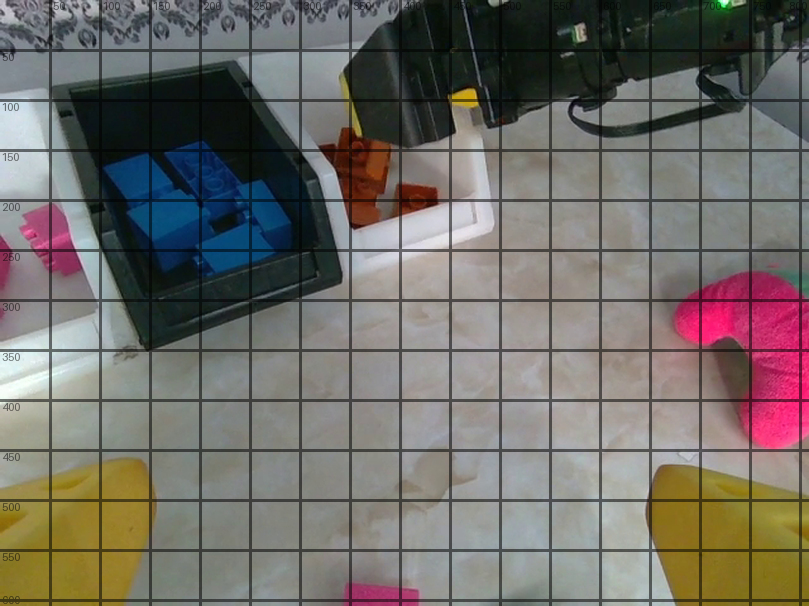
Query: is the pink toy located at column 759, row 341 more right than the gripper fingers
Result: Yes
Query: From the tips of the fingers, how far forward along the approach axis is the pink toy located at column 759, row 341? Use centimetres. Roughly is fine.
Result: 19
